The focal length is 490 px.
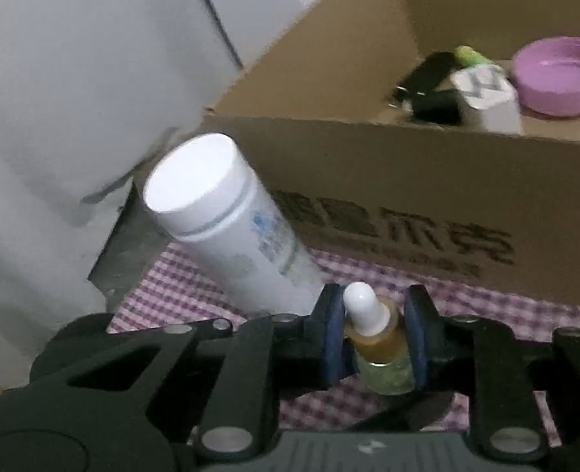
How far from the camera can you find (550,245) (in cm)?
18.6

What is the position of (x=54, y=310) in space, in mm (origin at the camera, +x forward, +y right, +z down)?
(1109, -582, 184)

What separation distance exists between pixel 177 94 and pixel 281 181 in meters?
1.116

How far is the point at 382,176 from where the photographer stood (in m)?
0.210

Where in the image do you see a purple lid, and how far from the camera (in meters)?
[561, 74], 0.298 meters

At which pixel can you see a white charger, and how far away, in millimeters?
[486,98], 256 millimeters

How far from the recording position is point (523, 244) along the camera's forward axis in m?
0.195

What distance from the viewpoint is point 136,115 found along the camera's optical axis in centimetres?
121.2

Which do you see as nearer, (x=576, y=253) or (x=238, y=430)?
(x=238, y=430)

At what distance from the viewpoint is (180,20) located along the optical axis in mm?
1213

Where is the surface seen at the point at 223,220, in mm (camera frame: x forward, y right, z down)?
(229, -31, -7)

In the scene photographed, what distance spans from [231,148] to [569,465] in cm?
20.7

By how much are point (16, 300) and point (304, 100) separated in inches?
40.30

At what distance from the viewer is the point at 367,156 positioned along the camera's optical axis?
0.671 feet

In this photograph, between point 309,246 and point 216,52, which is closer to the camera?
point 309,246

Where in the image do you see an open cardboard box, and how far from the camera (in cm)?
(561, 199), 16.0 cm

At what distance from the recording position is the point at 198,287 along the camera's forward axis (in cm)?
36.6

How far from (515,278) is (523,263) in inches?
0.60

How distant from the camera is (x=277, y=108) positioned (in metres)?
0.293

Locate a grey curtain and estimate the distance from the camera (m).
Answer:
[4,8], 0.880 m

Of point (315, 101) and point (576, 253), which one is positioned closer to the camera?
point (576, 253)
